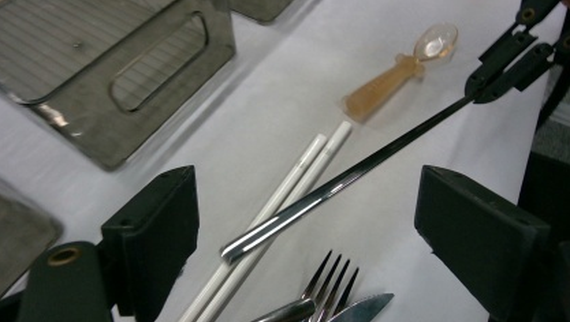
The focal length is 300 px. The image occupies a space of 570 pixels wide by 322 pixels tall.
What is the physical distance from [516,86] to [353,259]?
0.135 metres

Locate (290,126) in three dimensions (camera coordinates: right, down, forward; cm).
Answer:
(0.4, -2.7, 22.8)

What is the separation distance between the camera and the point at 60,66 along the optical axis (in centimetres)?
25.8

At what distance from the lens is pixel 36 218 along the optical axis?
170mm

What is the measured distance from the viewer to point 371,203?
19.7 cm

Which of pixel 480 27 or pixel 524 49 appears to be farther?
pixel 480 27

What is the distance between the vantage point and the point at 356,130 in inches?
8.89

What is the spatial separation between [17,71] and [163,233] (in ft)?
0.947

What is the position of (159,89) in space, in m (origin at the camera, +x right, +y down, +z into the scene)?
(-0.087, -0.050, 0.206)

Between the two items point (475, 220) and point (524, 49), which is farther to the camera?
point (524, 49)

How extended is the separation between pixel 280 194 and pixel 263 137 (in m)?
0.049

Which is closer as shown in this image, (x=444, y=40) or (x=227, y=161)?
(x=227, y=161)

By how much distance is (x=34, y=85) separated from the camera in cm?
24.7

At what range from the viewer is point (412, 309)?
0.166 metres

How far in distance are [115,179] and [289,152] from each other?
12.4 cm

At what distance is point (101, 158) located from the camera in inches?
7.64

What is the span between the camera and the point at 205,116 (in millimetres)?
233

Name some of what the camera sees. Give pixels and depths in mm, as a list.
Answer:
- knife (364, 307): 162 mm
- fork (334, 285): 171 mm
- tan handle (397, 72): 242 mm
- chopstick (304, 186): 203 mm
